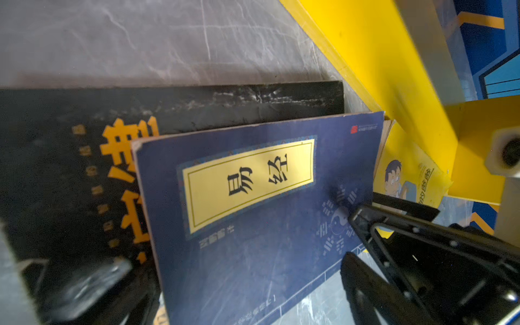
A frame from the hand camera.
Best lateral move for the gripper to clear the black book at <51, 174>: right.
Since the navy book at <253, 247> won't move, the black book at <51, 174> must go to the right in the image to meet it.
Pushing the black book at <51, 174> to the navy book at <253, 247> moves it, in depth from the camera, farther
